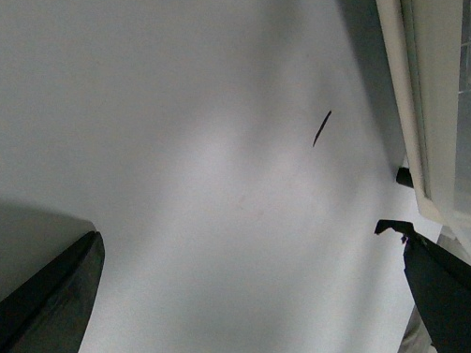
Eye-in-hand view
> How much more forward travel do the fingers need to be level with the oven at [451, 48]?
7.3cm
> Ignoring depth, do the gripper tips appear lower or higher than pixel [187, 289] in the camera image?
Higher
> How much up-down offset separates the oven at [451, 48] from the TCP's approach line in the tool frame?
3.3cm up
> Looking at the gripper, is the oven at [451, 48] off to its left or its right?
Right
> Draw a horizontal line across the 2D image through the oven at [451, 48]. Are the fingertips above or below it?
Below
